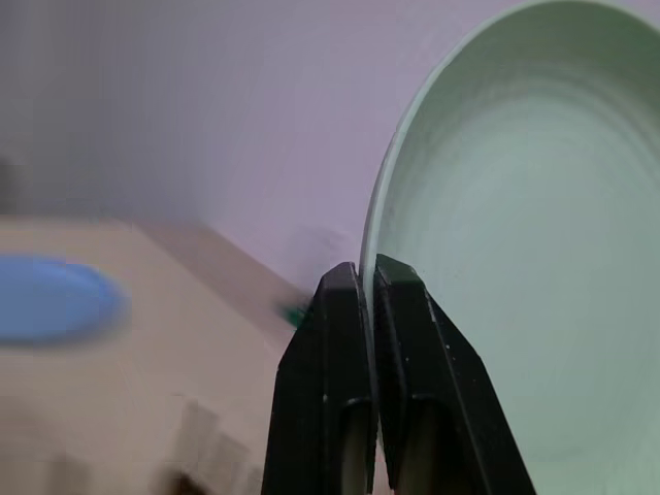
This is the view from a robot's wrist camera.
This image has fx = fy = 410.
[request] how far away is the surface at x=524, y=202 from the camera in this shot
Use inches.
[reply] About 5.2 in
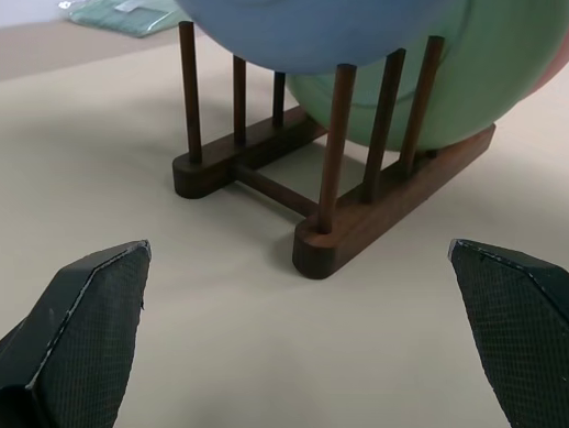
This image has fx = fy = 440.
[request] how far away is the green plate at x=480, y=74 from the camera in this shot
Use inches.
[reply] About 8.6 in
